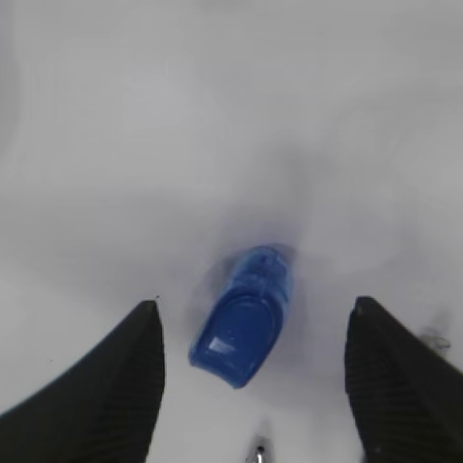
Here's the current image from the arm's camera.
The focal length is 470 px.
I'm about to grab the blue pencil sharpener at (245, 314). How wide is it? Report lengths in centimetres.
1.9 centimeters.

Length of the blue pencil sharpener at (245, 314) (longest side)? Report lengths in centimetres.
4.4 centimeters.

